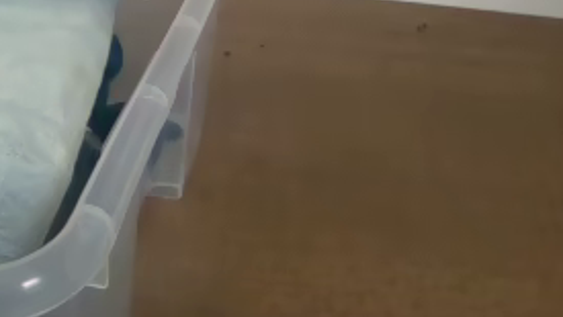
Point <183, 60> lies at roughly 23 cm from the camera.
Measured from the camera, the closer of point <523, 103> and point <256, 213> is point <256, 213>.
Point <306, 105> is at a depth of 46 cm.
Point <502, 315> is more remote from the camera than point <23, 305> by 18 cm.
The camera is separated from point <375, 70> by 51 cm.
